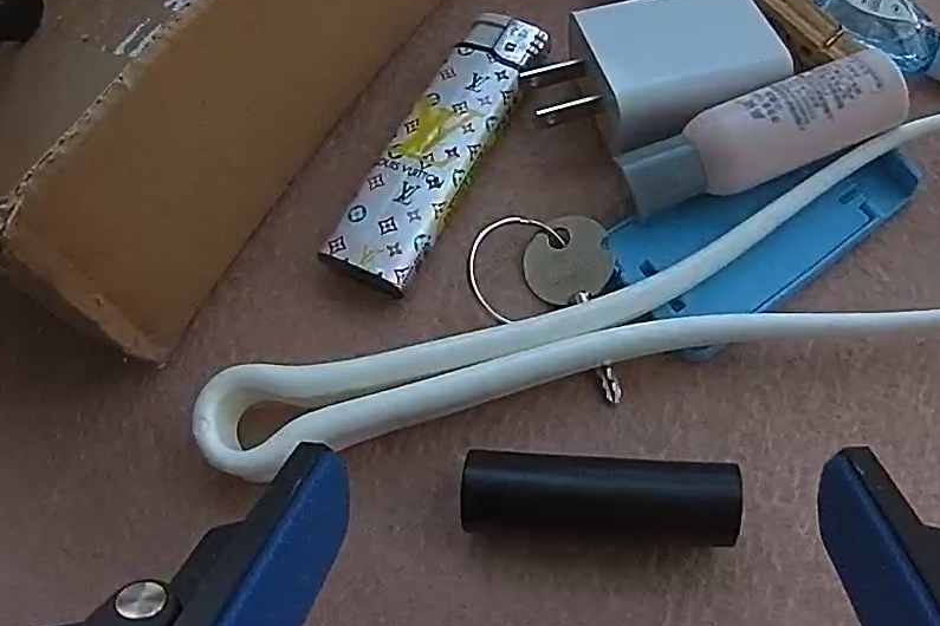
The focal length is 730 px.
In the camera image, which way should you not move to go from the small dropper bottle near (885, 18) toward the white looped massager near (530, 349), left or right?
right
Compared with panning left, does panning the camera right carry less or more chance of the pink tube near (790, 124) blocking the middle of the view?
more
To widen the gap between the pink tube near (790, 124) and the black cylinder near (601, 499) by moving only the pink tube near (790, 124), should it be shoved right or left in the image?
right
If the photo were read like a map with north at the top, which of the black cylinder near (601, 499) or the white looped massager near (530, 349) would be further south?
the black cylinder
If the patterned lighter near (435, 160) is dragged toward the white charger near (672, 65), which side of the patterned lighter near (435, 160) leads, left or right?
right
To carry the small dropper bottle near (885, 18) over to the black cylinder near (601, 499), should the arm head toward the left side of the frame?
yes
